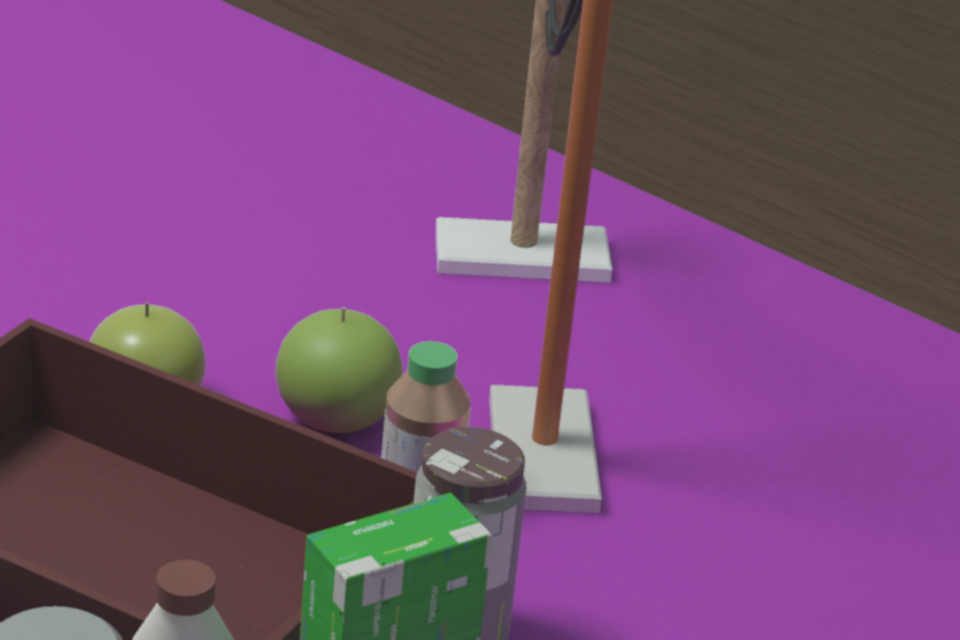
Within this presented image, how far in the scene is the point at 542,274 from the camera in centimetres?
189.9

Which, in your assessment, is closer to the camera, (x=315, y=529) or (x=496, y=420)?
(x=315, y=529)

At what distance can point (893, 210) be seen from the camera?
3854 millimetres

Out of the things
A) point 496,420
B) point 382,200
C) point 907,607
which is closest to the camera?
point 907,607

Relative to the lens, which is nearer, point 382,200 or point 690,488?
point 690,488

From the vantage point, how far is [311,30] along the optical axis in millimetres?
4203

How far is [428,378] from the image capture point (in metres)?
1.59

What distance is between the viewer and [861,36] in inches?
172.04

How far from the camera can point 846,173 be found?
394.2 centimetres

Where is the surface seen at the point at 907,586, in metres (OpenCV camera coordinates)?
(0.269, 0.168, 1.622)

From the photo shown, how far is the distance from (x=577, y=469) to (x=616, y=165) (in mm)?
2255

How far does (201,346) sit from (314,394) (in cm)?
8.5

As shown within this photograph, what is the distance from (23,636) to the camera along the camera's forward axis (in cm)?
133.4

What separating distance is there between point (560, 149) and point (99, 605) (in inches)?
100.88

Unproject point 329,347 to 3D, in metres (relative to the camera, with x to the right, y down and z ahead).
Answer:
(-0.097, 0.018, 1.667)

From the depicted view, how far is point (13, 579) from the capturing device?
56.96 inches

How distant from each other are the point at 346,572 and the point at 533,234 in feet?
2.19

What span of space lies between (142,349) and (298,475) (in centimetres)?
14.7

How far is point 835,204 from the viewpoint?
3854 millimetres

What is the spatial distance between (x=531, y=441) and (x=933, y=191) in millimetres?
2332

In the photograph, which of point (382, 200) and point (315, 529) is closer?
point (315, 529)

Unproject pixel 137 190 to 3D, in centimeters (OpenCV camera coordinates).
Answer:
(-26.1, -9.9, 196.3)

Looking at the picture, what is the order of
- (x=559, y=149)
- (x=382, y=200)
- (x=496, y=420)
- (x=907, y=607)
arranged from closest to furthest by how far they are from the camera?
(x=907, y=607)
(x=496, y=420)
(x=382, y=200)
(x=559, y=149)
